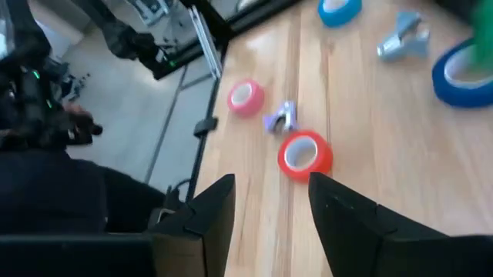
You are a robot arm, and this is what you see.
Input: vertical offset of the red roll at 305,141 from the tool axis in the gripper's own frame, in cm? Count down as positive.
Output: 5.0
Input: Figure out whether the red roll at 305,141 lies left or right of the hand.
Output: right
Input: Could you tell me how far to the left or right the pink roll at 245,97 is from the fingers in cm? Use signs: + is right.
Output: -1.5
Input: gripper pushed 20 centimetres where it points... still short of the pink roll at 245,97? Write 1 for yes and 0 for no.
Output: 1
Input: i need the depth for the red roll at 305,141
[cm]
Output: 29.8
